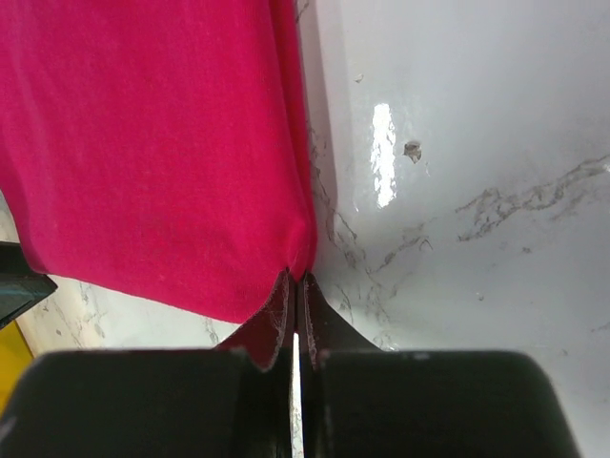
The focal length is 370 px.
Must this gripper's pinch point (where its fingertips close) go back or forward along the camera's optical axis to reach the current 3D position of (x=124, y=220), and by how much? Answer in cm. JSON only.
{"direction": "forward", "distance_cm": 3.9}

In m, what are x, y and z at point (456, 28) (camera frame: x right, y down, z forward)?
(0.039, -0.051, 0.094)

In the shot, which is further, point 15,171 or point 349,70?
point 15,171

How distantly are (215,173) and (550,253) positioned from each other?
0.12 meters

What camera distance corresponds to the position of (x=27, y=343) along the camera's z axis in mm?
428

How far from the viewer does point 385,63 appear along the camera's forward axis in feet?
0.35

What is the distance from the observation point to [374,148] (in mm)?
117

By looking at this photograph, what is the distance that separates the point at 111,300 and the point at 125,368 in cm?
25.9

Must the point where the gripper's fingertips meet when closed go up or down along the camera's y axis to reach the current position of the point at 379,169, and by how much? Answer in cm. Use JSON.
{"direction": "up", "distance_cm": 4.0}

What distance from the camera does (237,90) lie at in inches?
5.04

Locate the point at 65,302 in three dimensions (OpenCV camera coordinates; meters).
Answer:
(-0.202, 0.062, 0.313)

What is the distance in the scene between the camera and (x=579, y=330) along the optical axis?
4.06 inches

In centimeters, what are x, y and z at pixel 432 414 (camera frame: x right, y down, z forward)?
(1.1, 1.5, 3.1)

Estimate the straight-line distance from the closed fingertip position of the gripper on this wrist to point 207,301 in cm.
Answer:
5.2

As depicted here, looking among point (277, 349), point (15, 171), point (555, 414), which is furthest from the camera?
point (15, 171)

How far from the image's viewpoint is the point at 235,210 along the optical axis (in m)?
0.15

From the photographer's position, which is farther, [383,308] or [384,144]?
[383,308]

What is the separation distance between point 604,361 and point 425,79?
0.303 ft

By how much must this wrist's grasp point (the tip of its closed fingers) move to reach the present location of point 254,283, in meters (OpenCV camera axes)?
(-0.018, 0.002, 0.008)

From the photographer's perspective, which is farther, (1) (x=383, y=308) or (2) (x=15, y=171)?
(2) (x=15, y=171)

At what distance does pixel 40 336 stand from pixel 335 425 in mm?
466

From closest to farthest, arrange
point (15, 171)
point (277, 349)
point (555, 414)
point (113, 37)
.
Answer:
point (555, 414) → point (277, 349) → point (113, 37) → point (15, 171)

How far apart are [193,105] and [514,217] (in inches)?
4.60

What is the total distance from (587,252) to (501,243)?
0.79 inches

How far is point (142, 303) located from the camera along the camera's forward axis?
0.24 meters

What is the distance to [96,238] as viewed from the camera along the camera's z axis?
0.669ft

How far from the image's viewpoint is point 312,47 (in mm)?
116
